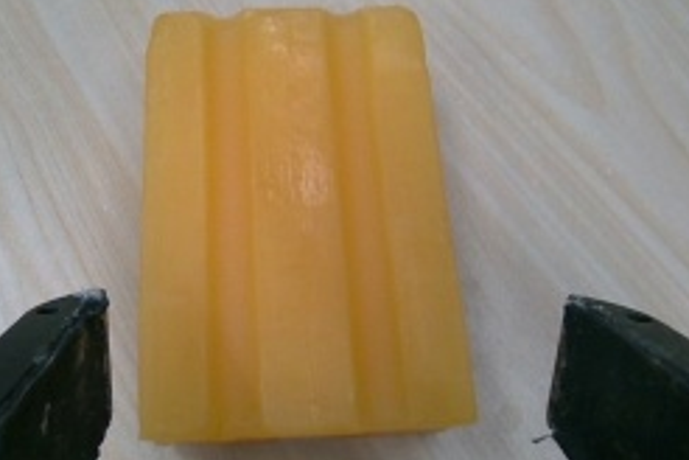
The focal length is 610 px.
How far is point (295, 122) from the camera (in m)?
0.14
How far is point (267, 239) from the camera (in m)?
0.14
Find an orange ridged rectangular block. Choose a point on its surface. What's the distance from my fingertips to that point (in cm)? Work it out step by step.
Where the fingertips would meet: pixel (318, 327), depth ≈ 11.2 cm
Orange ridged rectangular block: pixel (306, 340), depth ≈ 13.1 cm
Forward = object depth - fingertip depth = 13.1 - 11.2 = 1.9 cm
Right of the fingertips ≈ -0.1 cm
Down from the fingertips ≈ 0.4 cm
Distance = √(forward² + right² + down²) = √(1.9² + (-0.1)² + 0.4²) = 1.9 cm
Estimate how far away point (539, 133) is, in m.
0.18
